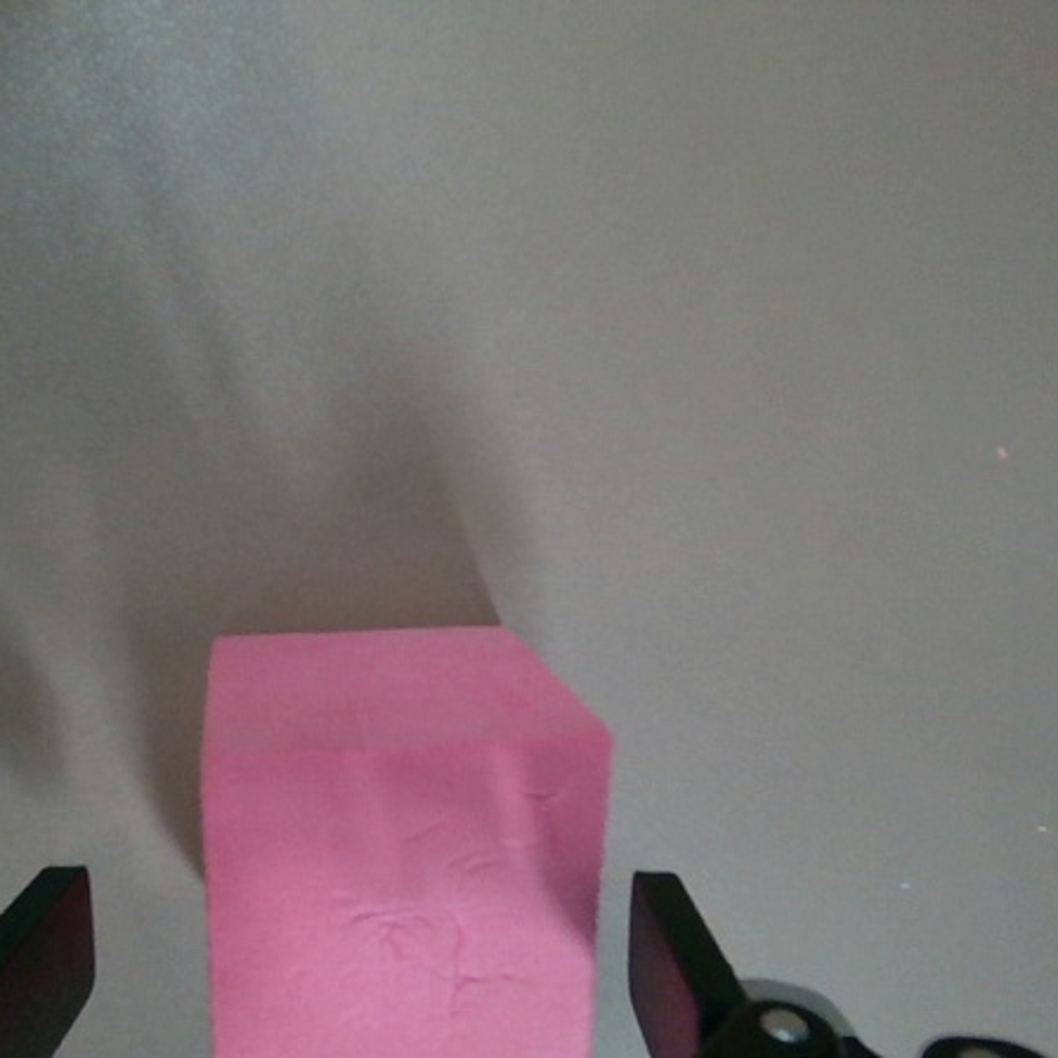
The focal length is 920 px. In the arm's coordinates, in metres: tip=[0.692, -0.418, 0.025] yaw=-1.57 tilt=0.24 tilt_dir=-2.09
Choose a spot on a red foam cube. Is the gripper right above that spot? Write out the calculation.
Red foam cube: at (393, 929)
Where the gripper would land: (360, 923)
Offset right in the picture ≈ 0.000 m
Offset up in the picture ≈ 0.020 m
Picture right, in the arm's axes = (cos(yaw), sin(yaw)) = (cos(-1.57), sin(-1.57)) = (0.001, -1.000)
Picture up, in the arm's axes = (-sin(yaw), cos(yaw)) = (1.000, 0.001)
Move = offset right · picture right + offset up · picture up = 0.000 · (0.001, -1.000) + 0.020 · (1.000, 0.001) = (0.020, 0.000) m
Goal = tip + move = (0.692, -0.418) + (0.020, 0.000) = (0.712, -0.418) m
Length of the move = √(0.020² + 0.000²) = 0.02000 m
Lined up (within 0.02 m)? 0.02000 ≥ 0.02, so no
